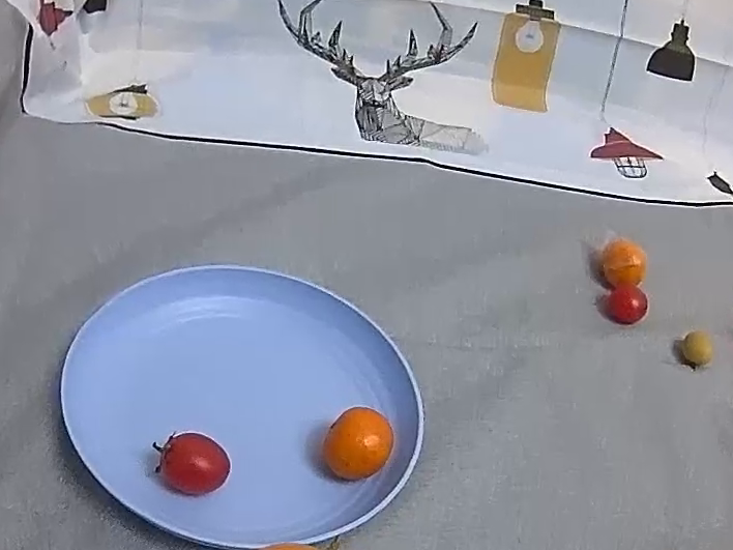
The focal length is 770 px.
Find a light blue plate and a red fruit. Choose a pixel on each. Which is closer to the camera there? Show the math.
Light blue plate: pixel (248, 357), depth ≈ 45.4 cm
Red fruit: pixel (192, 465), depth ≈ 37.8 cm
Depths: 37.8 < 45.4
Answer: red fruit
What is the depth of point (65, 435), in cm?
40.1
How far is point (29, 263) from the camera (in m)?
0.489
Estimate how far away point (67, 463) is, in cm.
39.0
